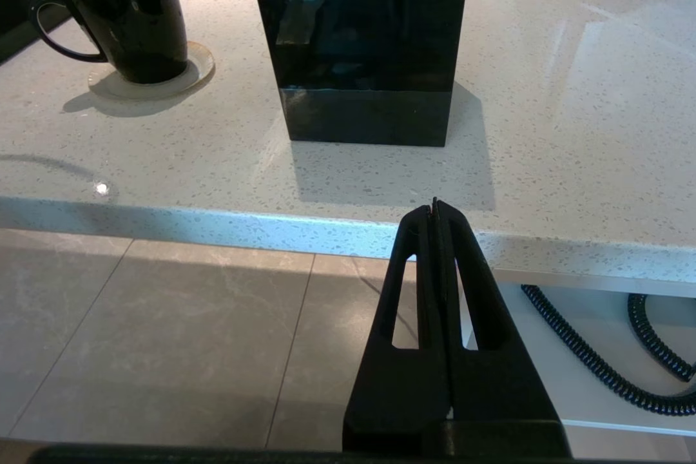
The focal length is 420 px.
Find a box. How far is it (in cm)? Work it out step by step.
Location: (365, 64)
Edges: (274, 73), (454, 73)
Span in pixels = 454 − 274 = 180 px
Actual span ≈ 12.4 cm
Depth = focal length × actual span / span in pixels = 420 × 12.4 / 180 = 28.9 cm
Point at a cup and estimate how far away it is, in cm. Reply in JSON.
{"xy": [138, 36], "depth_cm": 36.1}
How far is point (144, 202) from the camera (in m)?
0.304
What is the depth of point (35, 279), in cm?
125.7
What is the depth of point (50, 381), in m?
1.083
